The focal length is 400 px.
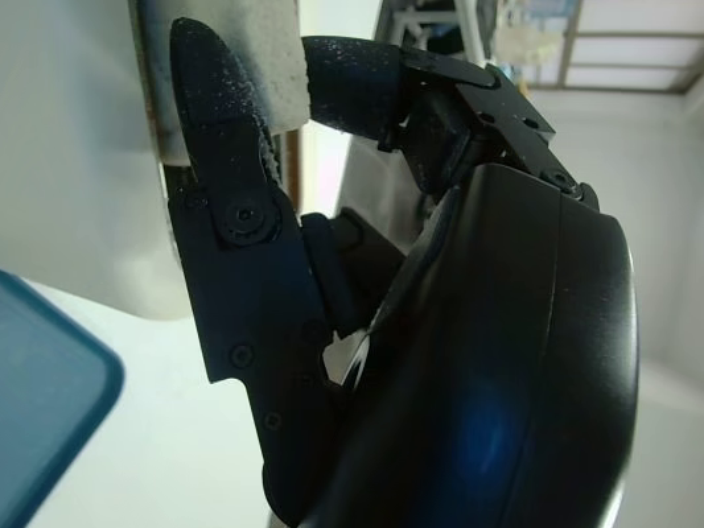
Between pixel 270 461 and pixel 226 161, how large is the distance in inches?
2.17

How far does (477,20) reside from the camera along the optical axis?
111.8 centimetres

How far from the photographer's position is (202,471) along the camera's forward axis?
46.7 centimetres

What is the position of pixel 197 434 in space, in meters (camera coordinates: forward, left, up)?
(0.444, 0.171, -0.189)

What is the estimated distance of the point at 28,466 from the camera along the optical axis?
0.272m

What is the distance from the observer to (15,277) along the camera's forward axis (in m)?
0.239

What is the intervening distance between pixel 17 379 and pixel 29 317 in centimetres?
4.2

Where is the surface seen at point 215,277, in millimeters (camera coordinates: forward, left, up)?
(73, 25, -3)

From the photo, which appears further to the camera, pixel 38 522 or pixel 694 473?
pixel 694 473

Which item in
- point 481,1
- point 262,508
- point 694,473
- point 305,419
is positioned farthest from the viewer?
point 694,473

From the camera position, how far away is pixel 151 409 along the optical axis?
370mm

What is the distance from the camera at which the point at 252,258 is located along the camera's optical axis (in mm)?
74

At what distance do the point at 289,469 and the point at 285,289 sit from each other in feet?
0.102

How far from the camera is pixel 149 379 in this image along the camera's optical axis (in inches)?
14.14

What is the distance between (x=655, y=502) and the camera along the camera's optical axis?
96.30 inches

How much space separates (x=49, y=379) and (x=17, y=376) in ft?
0.073

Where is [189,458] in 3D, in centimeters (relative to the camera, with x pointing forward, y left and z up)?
(43.9, 17.8, -21.3)

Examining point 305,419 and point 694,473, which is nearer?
point 305,419

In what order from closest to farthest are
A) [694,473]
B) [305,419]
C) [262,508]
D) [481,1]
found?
1. [305,419]
2. [262,508]
3. [481,1]
4. [694,473]

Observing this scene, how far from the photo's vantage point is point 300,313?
0.240 ft

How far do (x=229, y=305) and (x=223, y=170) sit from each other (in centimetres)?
2.6

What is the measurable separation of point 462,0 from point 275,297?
47.88 inches

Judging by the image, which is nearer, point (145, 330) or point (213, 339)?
point (213, 339)
